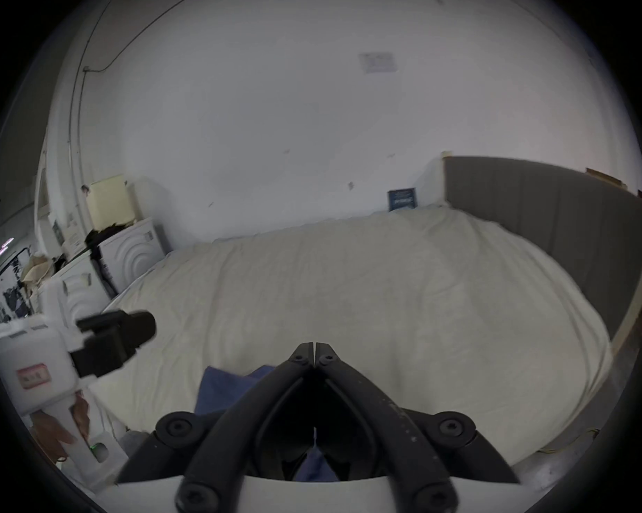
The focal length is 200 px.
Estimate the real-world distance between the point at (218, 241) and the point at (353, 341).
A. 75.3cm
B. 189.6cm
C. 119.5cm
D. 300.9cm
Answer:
C.
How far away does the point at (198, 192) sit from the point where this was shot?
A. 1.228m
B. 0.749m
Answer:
A.
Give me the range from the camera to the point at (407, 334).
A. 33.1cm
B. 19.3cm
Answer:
A.
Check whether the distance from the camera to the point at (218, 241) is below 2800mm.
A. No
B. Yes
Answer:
B.
